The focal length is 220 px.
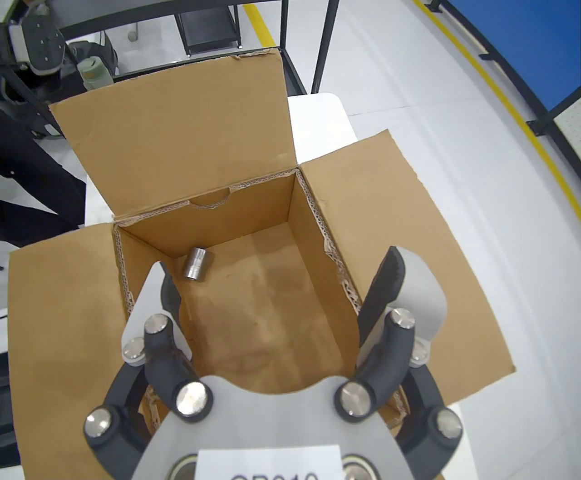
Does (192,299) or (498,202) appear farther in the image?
(498,202)

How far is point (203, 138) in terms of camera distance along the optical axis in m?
0.229

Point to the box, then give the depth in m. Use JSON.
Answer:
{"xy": [171, 128], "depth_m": 0.217}

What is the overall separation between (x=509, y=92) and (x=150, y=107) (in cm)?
269.4

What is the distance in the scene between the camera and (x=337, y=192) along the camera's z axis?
0.265 meters

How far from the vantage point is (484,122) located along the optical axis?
4.808ft

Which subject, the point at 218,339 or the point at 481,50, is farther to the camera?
the point at 481,50

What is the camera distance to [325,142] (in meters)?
0.498

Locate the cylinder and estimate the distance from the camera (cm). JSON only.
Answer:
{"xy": [195, 265], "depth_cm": 35.6}

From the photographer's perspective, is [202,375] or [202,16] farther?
[202,16]

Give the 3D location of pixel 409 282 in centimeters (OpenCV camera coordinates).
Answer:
(4.7, 1.6, 8.0)

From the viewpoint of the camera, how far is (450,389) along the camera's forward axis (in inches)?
7.87

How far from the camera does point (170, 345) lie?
3.02 inches

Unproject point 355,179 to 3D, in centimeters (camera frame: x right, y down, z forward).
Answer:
(8.8, -7.4, 26.6)

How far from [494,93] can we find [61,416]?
275.3 centimetres

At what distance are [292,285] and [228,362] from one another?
0.517 ft

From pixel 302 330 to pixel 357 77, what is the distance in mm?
1835

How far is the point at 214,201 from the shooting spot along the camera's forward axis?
271 millimetres

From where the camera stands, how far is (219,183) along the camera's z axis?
10.04 inches
